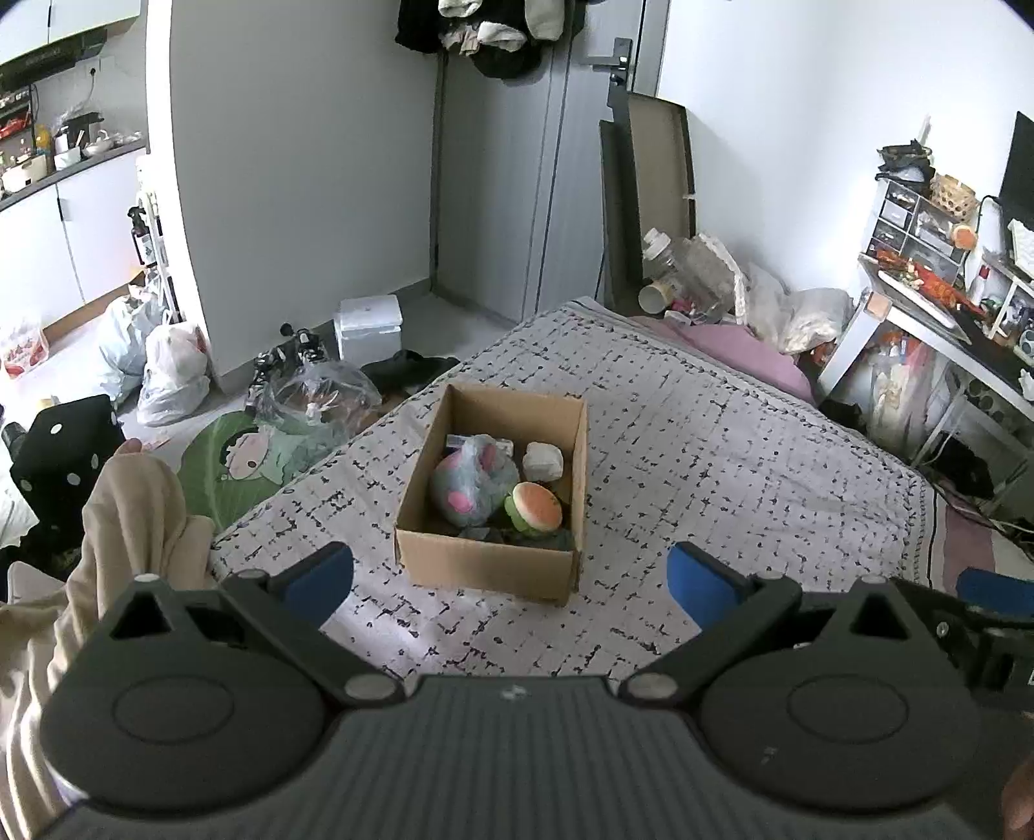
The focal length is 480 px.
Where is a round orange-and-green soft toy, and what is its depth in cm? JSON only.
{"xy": [536, 514], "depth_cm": 42.9}
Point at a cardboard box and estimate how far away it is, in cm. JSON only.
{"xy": [439, 561], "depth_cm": 38.3}
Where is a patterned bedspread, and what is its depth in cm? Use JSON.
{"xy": [702, 453], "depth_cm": 58.4}
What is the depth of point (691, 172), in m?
1.019
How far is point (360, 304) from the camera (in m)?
1.448
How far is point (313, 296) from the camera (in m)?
1.397
